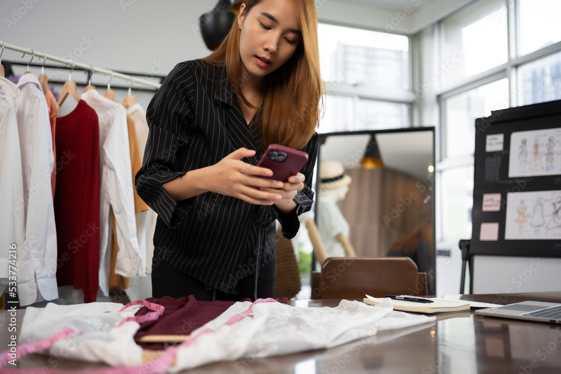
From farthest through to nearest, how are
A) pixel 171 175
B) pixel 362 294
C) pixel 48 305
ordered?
1. pixel 362 294
2. pixel 171 175
3. pixel 48 305

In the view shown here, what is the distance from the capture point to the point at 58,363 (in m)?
0.53

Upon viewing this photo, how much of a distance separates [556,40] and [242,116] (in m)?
3.29

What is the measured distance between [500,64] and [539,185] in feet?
5.52

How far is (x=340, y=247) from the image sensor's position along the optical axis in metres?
3.61

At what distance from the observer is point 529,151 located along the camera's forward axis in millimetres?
2730

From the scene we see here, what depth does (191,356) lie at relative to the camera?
51cm

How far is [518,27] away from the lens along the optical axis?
370cm

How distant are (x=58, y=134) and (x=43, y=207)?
480mm

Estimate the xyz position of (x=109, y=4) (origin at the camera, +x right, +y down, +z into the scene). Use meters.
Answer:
(-1.45, -1.55, 3.60)

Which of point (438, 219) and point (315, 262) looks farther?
point (438, 219)

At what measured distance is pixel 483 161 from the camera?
2.93 meters

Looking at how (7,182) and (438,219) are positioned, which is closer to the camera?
(7,182)

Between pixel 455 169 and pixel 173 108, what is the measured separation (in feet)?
12.5

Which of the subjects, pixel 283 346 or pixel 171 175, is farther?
pixel 171 175

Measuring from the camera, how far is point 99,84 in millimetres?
3242

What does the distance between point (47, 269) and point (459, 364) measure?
178 cm

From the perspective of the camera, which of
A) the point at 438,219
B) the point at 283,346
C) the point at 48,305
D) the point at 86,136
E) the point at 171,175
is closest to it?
the point at 283,346

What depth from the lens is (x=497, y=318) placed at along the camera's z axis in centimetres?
97

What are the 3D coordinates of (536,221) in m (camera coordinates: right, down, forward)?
(1.59, 0.22, 2.63)

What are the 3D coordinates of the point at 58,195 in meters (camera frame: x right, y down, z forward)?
(-1.11, 0.05, 2.13)

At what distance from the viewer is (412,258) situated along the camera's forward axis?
340 centimetres

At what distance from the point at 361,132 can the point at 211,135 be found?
2.80 m
